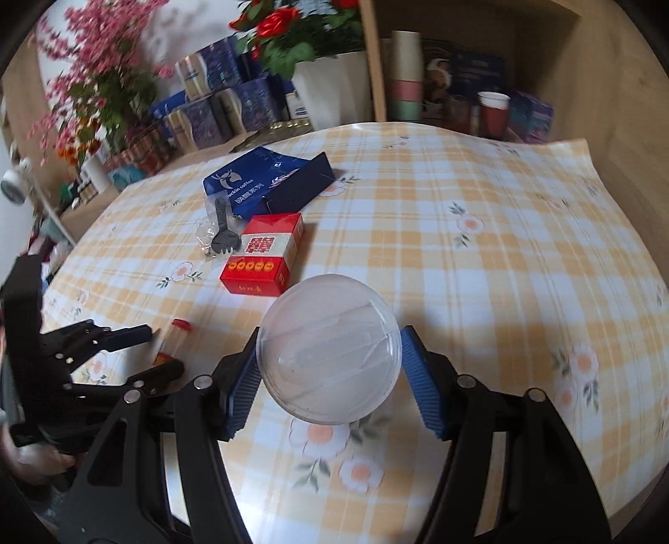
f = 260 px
A straight line from the surface at x=346, y=187 to the surface at x=406, y=97 would be 11 in long.
A straight line from the surface at x=340, y=106 to the surface at x=514, y=287 would be 17 in long.
A straight line from the surface at x=419, y=106 to the surface at x=373, y=63 would be 5 in long.
From the lens, the surface at x=340, y=106 is about 17 in away.
Measured from the camera, the farther of the surface at x=364, y=443 and the surface at x=373, y=63 is the surface at x=373, y=63.
